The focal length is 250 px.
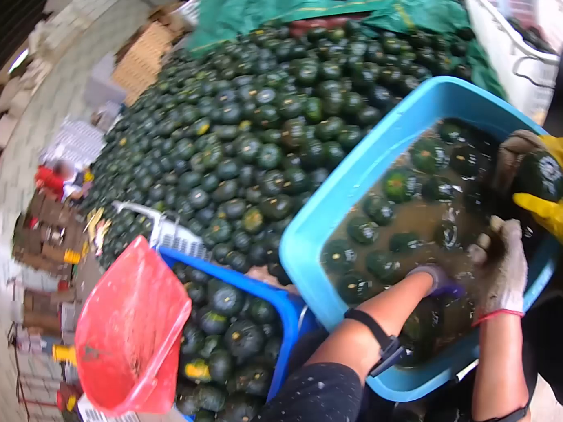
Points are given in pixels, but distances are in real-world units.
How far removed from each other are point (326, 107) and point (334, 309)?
63.0cm

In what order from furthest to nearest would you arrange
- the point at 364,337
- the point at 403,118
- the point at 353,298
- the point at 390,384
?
1. the point at 353,298
2. the point at 403,118
3. the point at 390,384
4. the point at 364,337

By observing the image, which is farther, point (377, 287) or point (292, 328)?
point (377, 287)

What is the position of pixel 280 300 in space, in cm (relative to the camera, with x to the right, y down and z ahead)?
(-0.3, 17.8, 48.0)

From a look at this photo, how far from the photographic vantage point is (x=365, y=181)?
57.2 cm

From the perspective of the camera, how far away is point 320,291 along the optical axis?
51.7 cm

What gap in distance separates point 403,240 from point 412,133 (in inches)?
10.13

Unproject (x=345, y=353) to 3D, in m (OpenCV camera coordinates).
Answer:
(0.075, 0.173, 0.261)

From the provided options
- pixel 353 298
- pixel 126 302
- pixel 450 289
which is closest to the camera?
pixel 450 289

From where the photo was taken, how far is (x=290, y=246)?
0.554 meters

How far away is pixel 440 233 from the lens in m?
0.469

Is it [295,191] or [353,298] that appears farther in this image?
[295,191]

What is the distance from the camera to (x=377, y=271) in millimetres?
513

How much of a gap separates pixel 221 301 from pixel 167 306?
0.141 meters

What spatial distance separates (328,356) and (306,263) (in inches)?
12.38

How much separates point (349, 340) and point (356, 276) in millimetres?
286

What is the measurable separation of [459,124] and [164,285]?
843 millimetres

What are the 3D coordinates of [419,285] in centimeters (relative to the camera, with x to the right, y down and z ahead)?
(23.1, 12.5, 36.3)

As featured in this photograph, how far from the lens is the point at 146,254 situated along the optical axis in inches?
26.66

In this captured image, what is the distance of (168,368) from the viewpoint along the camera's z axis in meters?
0.423

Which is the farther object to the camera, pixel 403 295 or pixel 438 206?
pixel 438 206

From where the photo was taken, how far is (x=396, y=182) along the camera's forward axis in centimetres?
55.1

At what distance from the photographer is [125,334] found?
0.670 meters
